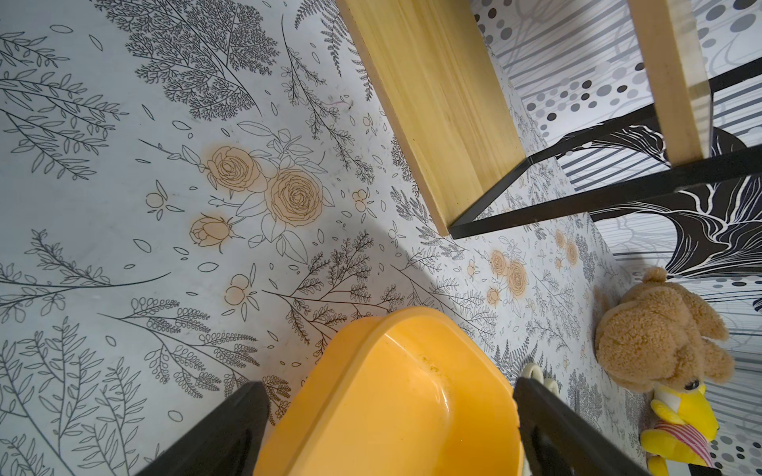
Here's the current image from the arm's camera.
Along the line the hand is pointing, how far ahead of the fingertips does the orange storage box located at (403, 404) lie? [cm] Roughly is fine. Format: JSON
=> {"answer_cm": 7}
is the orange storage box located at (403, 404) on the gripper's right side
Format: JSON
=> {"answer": true}
